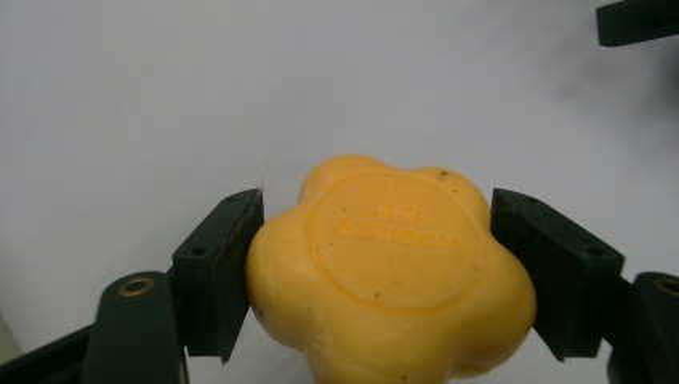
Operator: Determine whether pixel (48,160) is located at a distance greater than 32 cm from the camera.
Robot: No.
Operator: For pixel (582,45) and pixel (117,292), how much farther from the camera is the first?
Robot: 18.6 cm.
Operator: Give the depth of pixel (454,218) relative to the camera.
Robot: 7.9 cm.
